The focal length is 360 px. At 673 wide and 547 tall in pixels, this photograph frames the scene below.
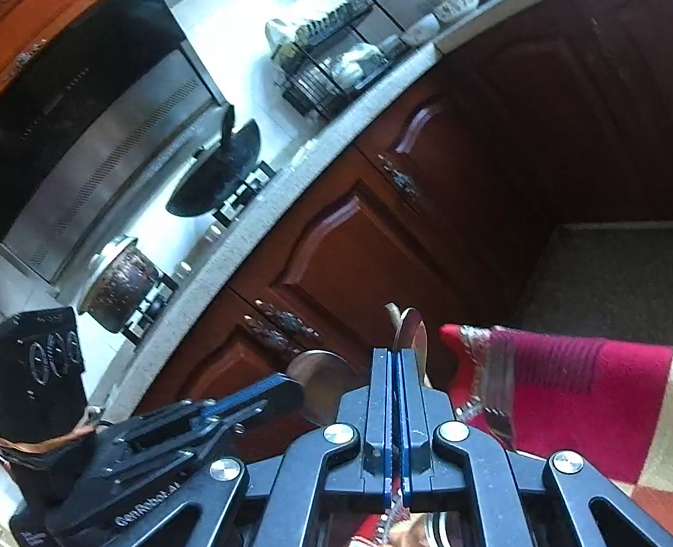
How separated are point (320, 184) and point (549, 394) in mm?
594

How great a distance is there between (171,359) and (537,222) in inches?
42.66

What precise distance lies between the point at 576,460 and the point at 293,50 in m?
1.292

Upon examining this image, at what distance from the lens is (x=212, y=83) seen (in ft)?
3.399

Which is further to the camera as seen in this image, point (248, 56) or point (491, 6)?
point (248, 56)

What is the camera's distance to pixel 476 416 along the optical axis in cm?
36.4

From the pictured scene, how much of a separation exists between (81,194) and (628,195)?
1610 mm

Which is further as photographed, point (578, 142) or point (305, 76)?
point (305, 76)

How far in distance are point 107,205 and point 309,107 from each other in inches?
30.74

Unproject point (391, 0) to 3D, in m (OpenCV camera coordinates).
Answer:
(0.204, -1.220, 1.283)

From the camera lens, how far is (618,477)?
0.626ft

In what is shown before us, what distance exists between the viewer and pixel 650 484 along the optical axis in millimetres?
164

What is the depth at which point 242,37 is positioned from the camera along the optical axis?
114.9 centimetres

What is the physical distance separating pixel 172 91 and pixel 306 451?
4.008ft

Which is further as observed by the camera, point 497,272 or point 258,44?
point 258,44

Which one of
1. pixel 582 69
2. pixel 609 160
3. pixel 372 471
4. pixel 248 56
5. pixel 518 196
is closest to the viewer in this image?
pixel 372 471

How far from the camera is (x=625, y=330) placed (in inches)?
27.09

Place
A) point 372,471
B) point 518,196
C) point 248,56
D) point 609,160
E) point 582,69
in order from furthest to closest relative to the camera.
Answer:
point 248,56
point 518,196
point 609,160
point 582,69
point 372,471

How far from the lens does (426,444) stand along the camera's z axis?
0.074 m

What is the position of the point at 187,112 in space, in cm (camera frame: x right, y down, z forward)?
(-50.4, -51.9, 105.0)

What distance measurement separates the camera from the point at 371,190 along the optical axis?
786 millimetres

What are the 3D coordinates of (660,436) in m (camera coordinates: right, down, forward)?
(0.236, 0.126, 0.171)

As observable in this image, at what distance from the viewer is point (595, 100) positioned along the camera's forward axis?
24.24 inches
